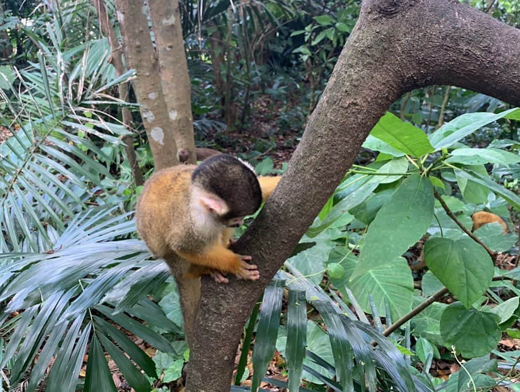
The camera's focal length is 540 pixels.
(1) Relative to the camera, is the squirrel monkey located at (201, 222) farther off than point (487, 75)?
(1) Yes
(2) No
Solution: (1) Yes
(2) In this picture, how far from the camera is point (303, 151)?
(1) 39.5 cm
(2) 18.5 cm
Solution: (1) 39.5 cm
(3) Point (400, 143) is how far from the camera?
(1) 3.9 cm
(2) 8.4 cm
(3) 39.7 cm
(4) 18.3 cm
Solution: (3) 39.7 cm
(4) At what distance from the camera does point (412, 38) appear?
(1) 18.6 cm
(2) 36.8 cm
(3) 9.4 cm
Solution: (2) 36.8 cm
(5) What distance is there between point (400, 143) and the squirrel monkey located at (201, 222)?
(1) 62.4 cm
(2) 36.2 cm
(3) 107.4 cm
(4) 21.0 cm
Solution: (4) 21.0 cm
